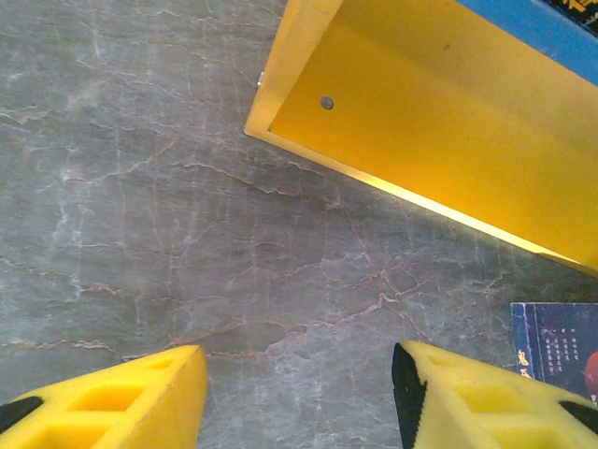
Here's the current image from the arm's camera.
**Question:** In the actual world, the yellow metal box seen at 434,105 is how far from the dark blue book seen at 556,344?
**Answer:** 19.0 cm

